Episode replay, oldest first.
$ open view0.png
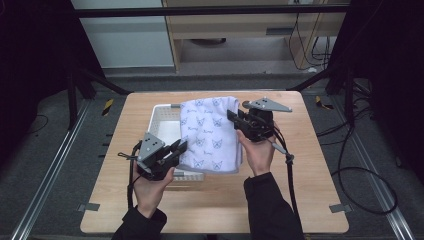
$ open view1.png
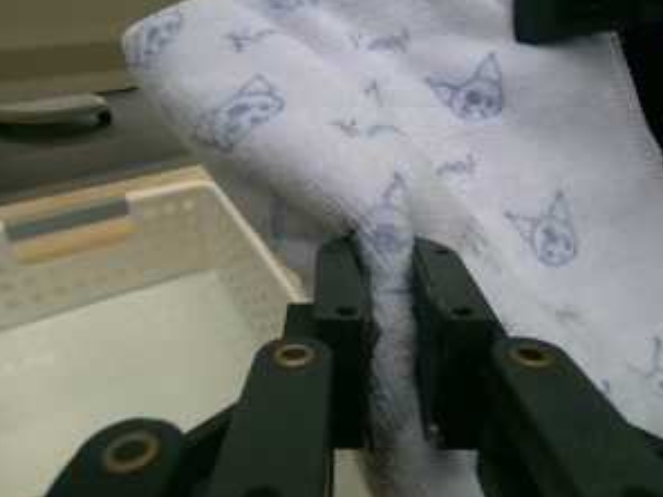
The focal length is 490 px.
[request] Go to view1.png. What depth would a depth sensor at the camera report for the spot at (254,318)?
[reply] It's about 0.356m away.
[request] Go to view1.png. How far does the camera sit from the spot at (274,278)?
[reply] About 0.303m from the camera.
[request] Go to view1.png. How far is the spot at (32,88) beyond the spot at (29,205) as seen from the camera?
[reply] 0.761m behind.
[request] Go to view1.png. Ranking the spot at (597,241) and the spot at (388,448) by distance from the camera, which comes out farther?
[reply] The farther one is the spot at (597,241).
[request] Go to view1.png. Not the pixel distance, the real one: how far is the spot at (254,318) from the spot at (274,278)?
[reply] It's about 0.066m.
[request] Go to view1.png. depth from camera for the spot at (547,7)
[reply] 0.177m.
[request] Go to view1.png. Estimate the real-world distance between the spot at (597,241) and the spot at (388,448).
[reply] The distance is about 0.132m.
